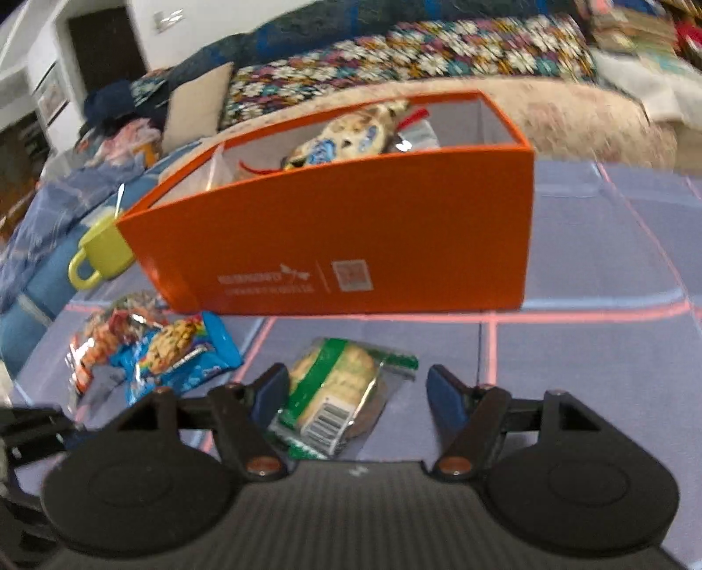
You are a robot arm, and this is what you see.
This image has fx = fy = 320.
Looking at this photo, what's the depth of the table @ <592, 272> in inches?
about 7.4 in
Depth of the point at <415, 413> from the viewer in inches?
about 6.1 in
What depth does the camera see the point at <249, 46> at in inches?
about 44.9 in
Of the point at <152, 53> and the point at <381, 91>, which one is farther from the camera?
the point at <152, 53>
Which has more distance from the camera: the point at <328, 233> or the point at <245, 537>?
the point at <328, 233>
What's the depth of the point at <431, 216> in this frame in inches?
about 5.9 in
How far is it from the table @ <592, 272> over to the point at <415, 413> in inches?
about 6.2 in
